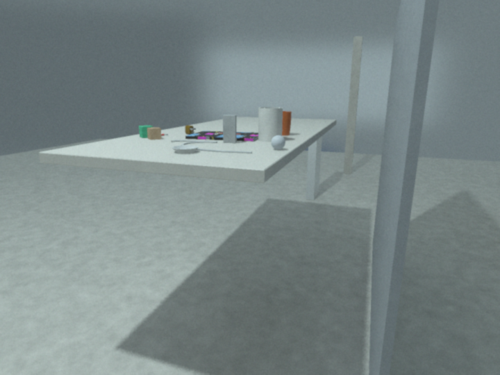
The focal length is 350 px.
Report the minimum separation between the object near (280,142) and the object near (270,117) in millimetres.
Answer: 135 mm
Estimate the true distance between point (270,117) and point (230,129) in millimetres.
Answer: 133 mm
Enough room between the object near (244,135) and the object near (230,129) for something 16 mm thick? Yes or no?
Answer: yes
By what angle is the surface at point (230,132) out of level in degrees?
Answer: 90°
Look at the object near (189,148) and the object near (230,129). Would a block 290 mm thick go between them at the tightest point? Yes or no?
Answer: no
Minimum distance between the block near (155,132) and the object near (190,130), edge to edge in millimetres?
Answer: 129 mm
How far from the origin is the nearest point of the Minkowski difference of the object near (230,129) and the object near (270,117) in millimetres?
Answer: 82 mm
